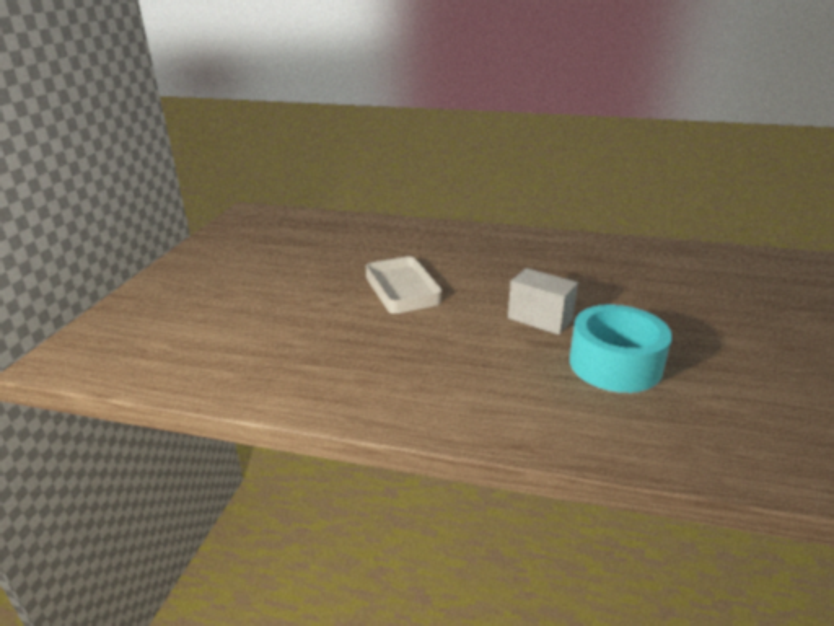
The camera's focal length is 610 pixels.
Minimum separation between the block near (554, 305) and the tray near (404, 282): 9.2 centimeters
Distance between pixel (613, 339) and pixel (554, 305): 7.7 centimeters
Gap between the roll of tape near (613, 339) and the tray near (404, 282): 18.6 centimeters
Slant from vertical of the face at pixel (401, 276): 89°
